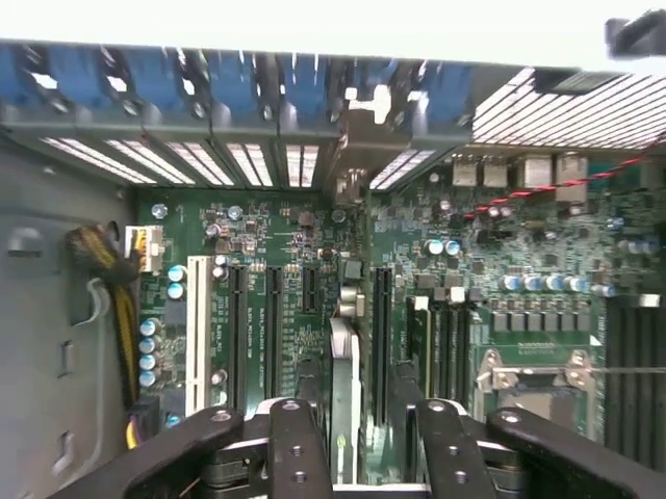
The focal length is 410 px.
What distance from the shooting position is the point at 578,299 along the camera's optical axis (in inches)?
9.72

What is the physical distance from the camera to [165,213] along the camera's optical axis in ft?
0.75

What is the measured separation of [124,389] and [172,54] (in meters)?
0.18

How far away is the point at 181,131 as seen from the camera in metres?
0.13

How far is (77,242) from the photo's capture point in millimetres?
160

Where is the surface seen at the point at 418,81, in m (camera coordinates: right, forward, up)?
(0.026, 0.123, 0.052)

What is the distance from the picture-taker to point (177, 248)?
228 mm

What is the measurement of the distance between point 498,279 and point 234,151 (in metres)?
0.17

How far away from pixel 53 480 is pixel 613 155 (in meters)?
0.31

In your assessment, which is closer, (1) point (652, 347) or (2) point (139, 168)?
(2) point (139, 168)

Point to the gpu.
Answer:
(341, 385)

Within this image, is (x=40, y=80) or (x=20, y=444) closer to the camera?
(x=40, y=80)

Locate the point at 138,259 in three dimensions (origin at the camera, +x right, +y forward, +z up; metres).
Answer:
(-0.091, 0.193, -0.002)

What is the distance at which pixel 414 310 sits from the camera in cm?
22.4

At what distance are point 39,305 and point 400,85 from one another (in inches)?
5.94

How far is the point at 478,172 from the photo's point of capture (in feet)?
0.75

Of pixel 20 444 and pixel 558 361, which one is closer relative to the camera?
pixel 20 444

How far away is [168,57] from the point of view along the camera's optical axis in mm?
107
